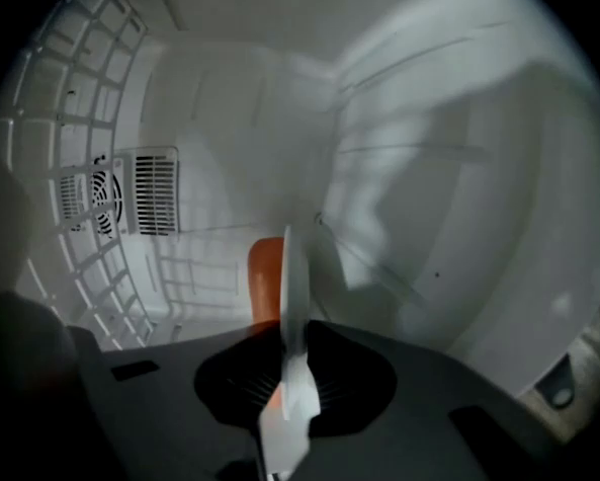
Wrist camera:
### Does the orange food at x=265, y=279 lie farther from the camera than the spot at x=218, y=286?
No

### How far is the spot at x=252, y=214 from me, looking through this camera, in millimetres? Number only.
155

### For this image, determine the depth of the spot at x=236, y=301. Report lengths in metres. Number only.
0.196

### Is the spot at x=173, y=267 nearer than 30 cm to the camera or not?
Yes

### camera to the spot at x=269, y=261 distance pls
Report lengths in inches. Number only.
4.7

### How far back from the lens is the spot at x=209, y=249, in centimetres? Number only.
15.8

